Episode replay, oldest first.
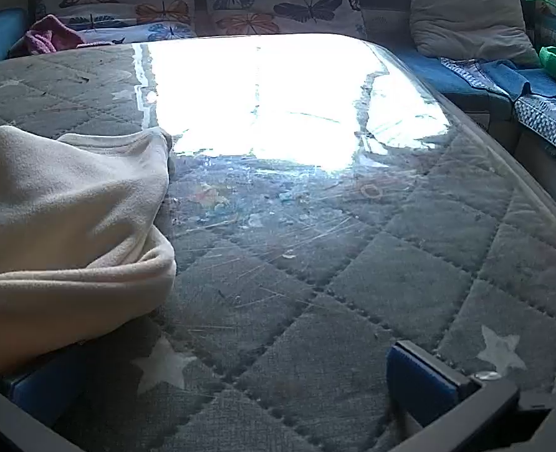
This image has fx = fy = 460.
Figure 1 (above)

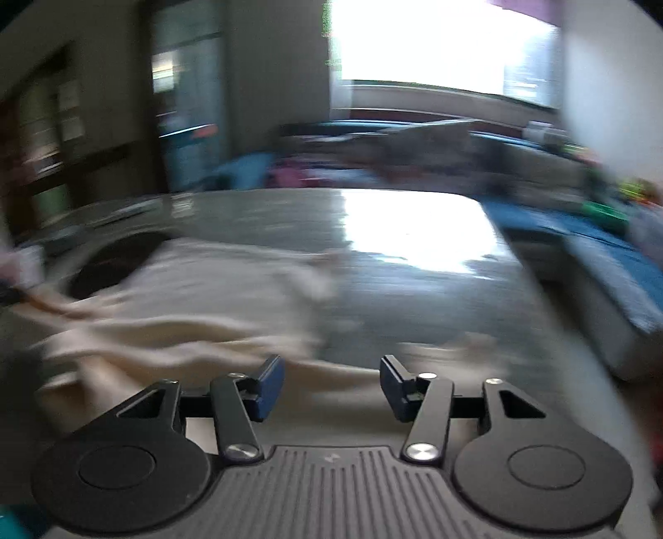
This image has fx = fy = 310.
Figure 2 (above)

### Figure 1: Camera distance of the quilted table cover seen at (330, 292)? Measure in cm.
about 19.0cm

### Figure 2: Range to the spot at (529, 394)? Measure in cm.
about 20.9cm

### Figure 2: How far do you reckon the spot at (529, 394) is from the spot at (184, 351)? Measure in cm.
about 30.3cm

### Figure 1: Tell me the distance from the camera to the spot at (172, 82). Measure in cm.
about 37.7cm

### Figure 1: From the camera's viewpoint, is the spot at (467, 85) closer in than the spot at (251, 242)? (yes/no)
no

